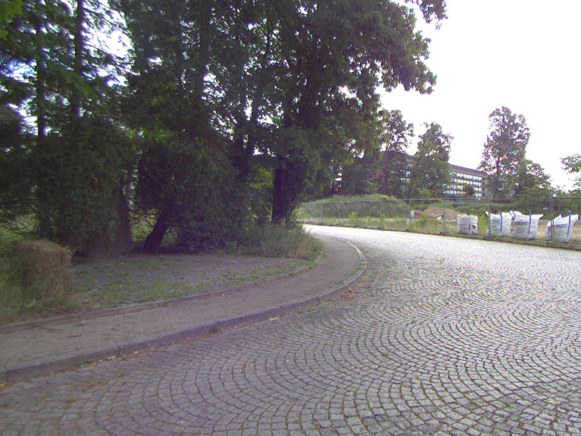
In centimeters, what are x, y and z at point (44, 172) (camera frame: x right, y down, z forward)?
(-534, -96, 981)

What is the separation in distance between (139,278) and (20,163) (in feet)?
11.5

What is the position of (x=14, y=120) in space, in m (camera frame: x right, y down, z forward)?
(-6.58, -2.25, 10.84)

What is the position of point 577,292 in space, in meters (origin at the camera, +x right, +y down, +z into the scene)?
(5.29, 1.33, 7.24)

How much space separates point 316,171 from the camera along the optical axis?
1876cm

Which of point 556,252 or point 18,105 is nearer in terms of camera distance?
point 18,105

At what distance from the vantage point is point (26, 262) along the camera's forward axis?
7493 millimetres

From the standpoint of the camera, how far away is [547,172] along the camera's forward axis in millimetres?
73938

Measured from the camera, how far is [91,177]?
10002 mm

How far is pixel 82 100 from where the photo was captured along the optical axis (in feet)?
32.7

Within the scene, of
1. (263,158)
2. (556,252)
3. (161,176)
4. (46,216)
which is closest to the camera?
(46,216)

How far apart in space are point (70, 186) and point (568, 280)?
1100cm

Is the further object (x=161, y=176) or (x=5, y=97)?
(x=161, y=176)

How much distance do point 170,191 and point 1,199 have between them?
12.2ft

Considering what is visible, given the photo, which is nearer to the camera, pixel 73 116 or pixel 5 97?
pixel 5 97

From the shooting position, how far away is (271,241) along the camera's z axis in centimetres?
1327

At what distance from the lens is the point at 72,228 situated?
378 inches

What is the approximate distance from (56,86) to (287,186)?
11.6 meters

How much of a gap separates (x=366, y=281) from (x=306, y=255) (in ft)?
10.0

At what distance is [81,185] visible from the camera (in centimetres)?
973

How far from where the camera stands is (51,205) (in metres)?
9.42

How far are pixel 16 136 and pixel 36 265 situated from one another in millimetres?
4129

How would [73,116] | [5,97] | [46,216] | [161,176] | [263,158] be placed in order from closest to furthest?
[5,97], [46,216], [73,116], [161,176], [263,158]
